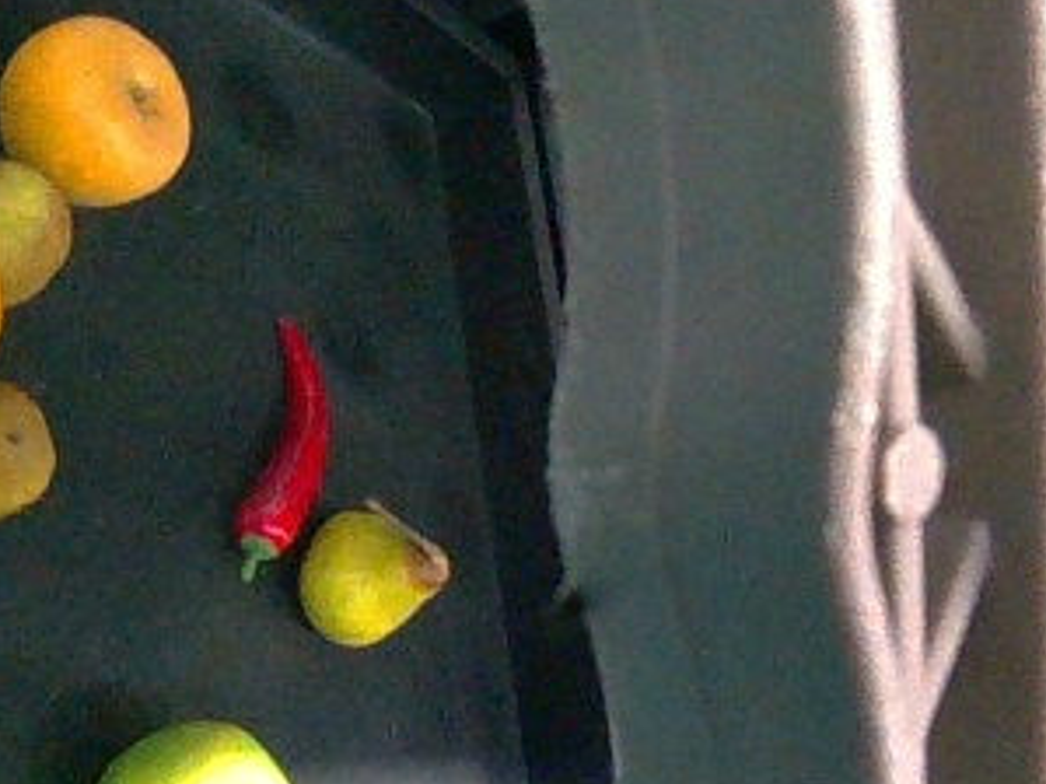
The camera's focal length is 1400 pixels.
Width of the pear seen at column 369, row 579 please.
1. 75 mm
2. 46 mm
1
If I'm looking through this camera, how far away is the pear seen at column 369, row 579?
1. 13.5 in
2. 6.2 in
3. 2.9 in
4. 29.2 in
4
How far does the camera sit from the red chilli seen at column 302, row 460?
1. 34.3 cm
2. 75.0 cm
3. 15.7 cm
2
